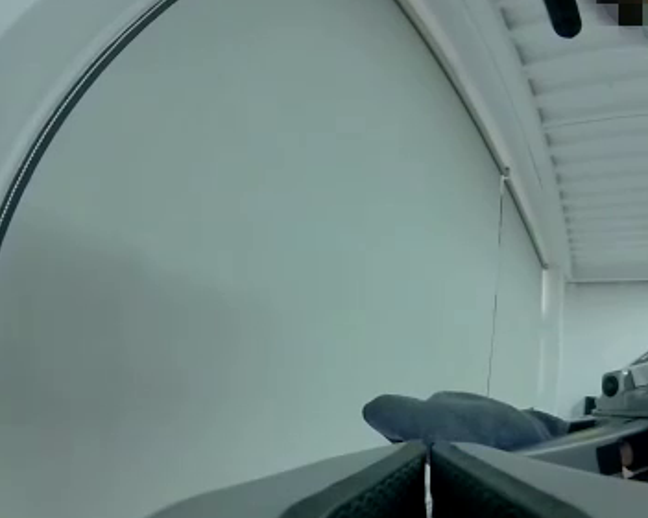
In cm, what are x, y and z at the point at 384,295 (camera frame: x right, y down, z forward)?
(16.8, 10.3, 77.0)

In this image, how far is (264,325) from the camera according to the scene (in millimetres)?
546

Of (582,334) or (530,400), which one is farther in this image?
(582,334)

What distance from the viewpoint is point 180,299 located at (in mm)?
463

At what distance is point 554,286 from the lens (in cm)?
250.1

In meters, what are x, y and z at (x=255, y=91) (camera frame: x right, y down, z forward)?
(-0.164, -0.362, 0.601)

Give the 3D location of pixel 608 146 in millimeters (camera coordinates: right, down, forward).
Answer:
(1981, -972, 1325)

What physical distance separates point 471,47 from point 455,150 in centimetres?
58.6

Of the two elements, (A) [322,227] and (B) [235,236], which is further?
(A) [322,227]

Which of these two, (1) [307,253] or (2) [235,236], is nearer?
(2) [235,236]

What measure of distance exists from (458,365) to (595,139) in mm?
1991

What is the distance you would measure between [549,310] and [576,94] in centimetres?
230.9

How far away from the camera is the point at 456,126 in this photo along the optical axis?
1.280 meters

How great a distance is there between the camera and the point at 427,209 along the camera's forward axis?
3.222 ft

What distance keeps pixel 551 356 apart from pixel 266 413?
10.064 feet

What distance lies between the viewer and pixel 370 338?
2.325 feet

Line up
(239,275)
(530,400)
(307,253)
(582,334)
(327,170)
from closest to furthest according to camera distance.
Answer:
(239,275) < (307,253) < (327,170) < (530,400) < (582,334)

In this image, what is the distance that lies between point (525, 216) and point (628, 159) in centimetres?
100.6

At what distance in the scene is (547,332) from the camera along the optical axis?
7.535 feet

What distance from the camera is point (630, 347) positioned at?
188.4 centimetres

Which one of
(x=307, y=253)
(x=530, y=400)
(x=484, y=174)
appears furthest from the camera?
(x=530, y=400)

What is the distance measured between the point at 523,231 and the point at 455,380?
1.772 metres

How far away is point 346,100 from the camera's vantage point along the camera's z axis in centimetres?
77.8
